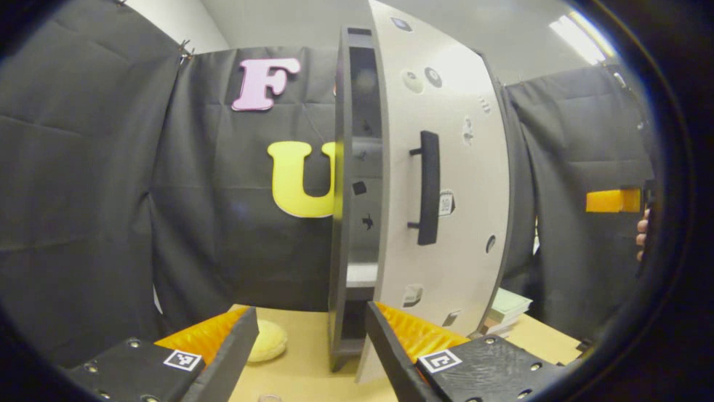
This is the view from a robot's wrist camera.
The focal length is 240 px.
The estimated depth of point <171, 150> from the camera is 0.69m.
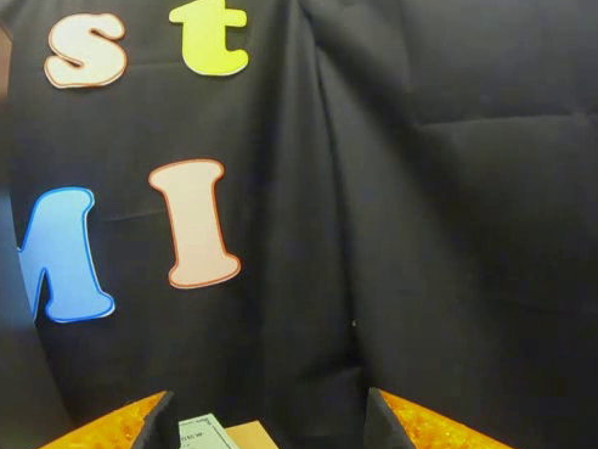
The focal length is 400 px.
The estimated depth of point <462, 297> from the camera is 0.64m.
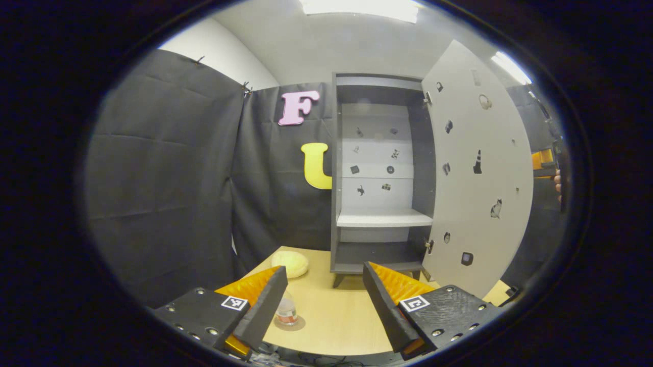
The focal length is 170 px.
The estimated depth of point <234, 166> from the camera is 0.99m.
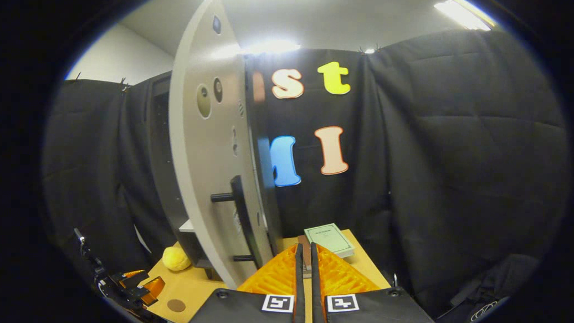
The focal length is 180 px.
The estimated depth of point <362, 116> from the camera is 0.98m.
